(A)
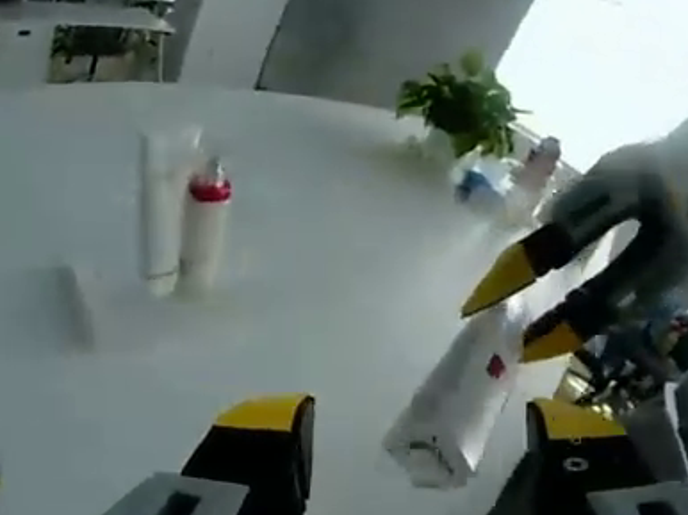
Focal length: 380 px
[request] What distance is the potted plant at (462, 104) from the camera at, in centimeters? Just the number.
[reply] 95.5
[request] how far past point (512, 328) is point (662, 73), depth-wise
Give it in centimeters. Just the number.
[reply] 124.6
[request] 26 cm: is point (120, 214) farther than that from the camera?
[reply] yep
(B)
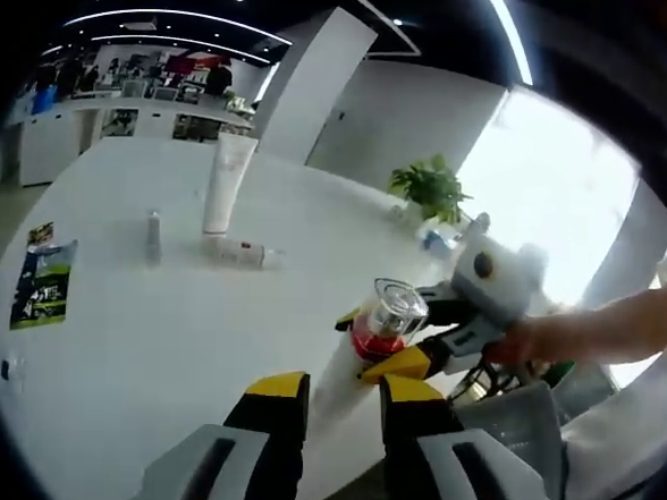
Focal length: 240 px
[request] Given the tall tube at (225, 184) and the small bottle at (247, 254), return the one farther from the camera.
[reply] small bottle
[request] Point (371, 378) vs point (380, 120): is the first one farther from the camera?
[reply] nope
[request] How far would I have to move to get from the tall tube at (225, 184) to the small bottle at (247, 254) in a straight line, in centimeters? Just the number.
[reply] 11.6
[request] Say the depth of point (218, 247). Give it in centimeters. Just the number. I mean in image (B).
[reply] 34.8
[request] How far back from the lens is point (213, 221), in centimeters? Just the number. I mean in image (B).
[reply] 33.9
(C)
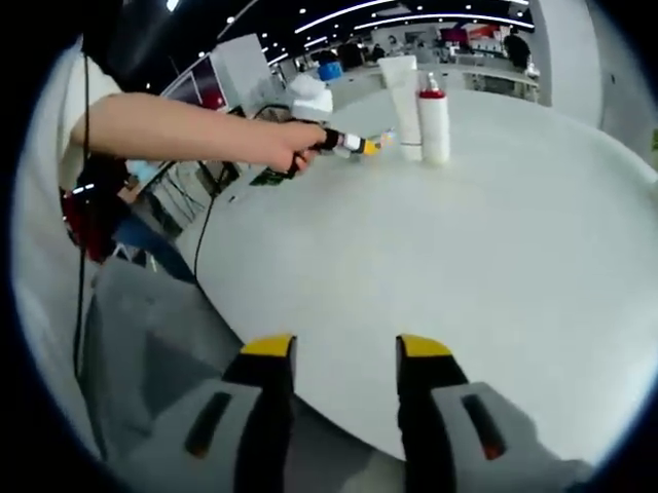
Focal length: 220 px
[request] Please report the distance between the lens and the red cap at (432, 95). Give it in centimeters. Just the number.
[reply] 23.6
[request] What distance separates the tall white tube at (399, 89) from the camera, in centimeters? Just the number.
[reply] 26.2
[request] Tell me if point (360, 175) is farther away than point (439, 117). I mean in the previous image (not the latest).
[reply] yep
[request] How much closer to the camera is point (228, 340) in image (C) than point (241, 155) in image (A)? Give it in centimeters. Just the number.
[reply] 49.9
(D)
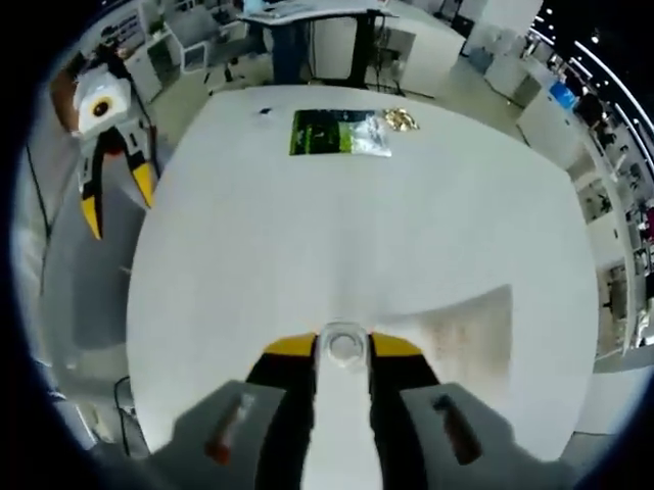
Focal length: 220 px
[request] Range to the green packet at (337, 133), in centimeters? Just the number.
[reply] 32.2
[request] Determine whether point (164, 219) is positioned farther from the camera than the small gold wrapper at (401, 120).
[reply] nope
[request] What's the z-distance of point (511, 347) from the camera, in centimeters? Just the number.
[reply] 23.0
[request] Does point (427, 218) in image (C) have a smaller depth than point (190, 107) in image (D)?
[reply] yep
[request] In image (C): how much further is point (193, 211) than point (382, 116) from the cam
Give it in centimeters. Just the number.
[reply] 88.6
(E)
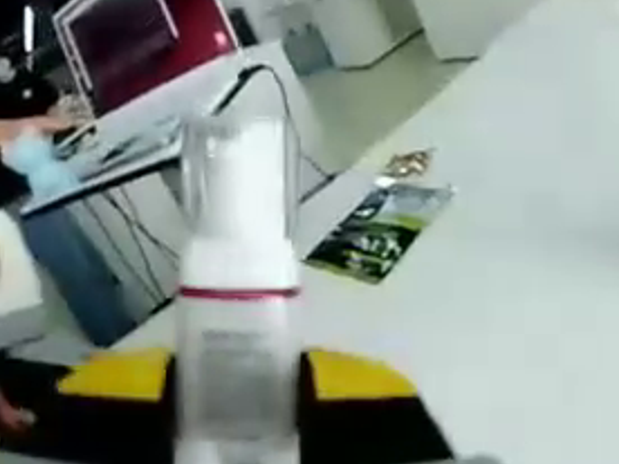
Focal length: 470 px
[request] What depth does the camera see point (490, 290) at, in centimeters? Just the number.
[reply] 37.4
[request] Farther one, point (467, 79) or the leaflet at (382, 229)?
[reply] point (467, 79)
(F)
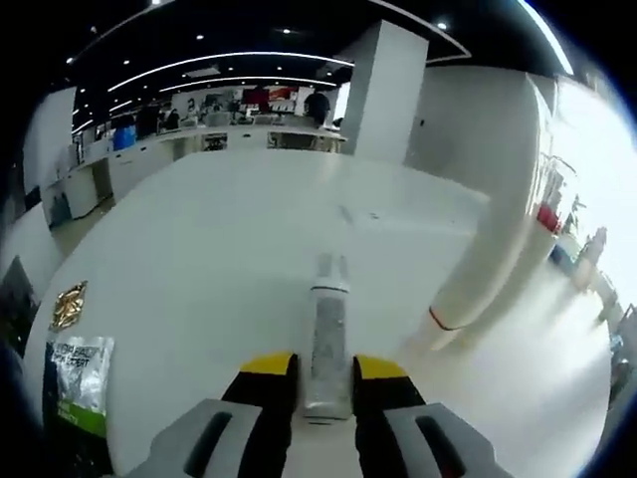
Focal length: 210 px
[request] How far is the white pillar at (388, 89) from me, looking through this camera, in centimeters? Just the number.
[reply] 173.8
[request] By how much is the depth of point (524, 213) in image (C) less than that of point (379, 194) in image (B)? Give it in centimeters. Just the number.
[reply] 124.5
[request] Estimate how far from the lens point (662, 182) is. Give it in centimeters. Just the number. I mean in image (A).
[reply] 13.2
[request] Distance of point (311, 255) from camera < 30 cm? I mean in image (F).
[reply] yep
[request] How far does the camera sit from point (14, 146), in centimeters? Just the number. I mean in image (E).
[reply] 58.3
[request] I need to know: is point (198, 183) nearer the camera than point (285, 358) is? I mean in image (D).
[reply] nope
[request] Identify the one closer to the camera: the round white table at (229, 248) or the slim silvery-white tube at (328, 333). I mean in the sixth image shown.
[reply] slim silvery-white tube
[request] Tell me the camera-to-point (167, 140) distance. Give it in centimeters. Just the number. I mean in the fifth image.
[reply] 50.1
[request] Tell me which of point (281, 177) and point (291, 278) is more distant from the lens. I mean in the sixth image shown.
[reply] point (281, 177)
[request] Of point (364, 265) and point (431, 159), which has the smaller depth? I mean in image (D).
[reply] point (364, 265)
